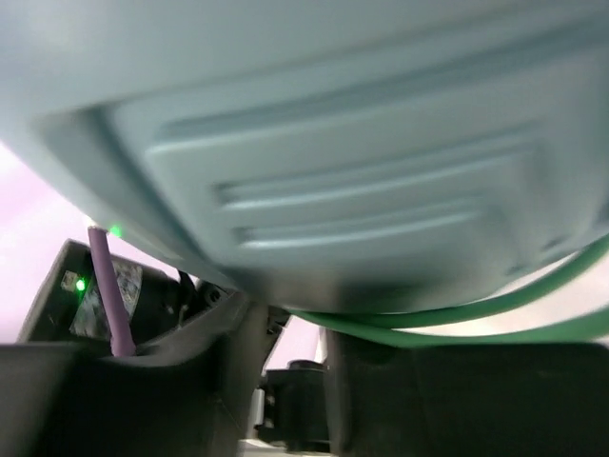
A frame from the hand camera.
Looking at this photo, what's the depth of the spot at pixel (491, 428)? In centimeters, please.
The depth is 2.9cm.
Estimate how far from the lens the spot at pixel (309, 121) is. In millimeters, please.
Its depth is about 51mm.
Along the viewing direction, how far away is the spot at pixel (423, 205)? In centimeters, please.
Maybe 6.1cm.
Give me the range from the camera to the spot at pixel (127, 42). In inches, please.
The spot at pixel (127, 42) sits about 1.7in away.
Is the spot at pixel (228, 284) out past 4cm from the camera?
yes
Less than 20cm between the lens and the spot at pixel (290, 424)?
no
